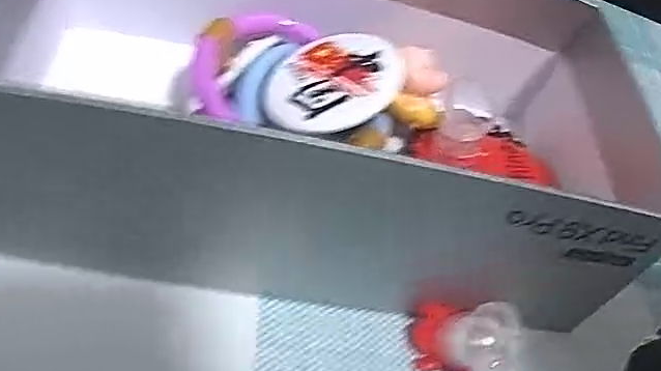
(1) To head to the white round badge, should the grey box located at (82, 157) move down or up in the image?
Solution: up
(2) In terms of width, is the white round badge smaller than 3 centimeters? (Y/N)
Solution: N
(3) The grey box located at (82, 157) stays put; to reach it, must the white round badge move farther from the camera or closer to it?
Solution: closer
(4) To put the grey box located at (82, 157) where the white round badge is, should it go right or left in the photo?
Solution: right
